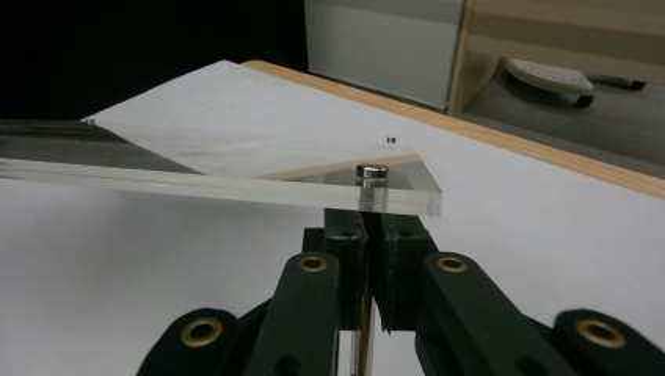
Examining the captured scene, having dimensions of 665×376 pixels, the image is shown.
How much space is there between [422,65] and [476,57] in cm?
23.1

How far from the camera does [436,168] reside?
0.306m

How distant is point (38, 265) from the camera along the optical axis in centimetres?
25.1

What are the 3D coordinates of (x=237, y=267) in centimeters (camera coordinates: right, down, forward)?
(-6.6, 5.6, 24.0)

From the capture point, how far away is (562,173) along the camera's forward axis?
29.2cm

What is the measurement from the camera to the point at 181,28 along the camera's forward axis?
3.138 ft

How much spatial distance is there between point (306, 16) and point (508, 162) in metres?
1.375

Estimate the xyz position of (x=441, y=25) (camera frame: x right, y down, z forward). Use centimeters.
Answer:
(38.8, -57.4, 120.3)

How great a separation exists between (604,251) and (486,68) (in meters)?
1.525

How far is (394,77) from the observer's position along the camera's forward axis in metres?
1.412

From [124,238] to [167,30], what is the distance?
860 millimetres

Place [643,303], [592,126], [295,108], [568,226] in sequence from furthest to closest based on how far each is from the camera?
1. [592,126]
2. [295,108]
3. [568,226]
4. [643,303]

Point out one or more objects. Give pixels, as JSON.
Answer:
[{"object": "cap", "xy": [372, 173]}]

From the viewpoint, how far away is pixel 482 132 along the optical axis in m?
0.372

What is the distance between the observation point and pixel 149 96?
45.6 centimetres

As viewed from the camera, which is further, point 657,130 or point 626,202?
point 657,130

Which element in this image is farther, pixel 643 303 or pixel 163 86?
pixel 163 86

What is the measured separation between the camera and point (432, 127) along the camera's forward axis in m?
0.356
